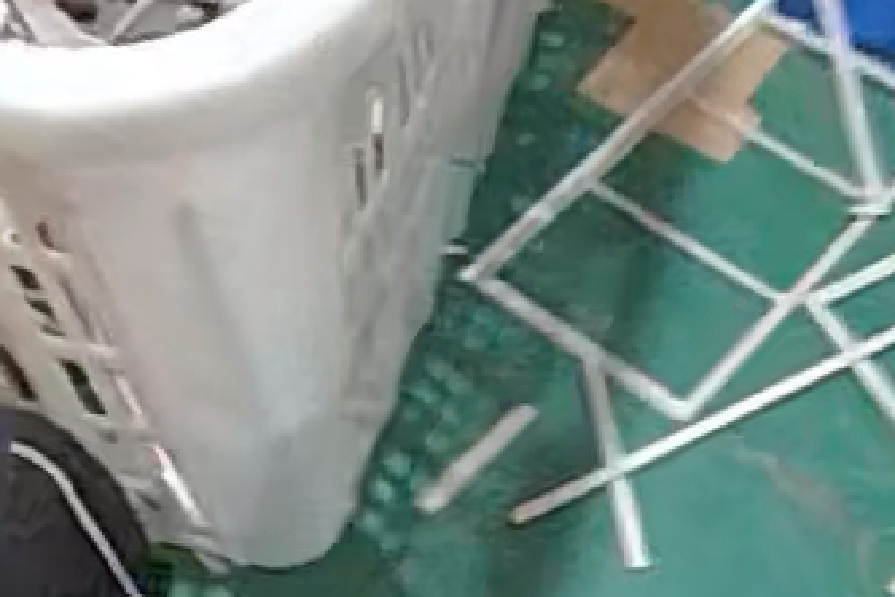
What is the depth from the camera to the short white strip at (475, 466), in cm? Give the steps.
Opposite edges: (420, 512), (530, 404)
Actual span across the line of sight ≈ 8.3 cm
Span in the image = √((530 - 420)² + (512 - 404)²) = 154 px
Focal length ≈ 1540 px
Depth = focal length · actual span / span in the image = 1540 · 8.3 / 154 = 83.0 cm
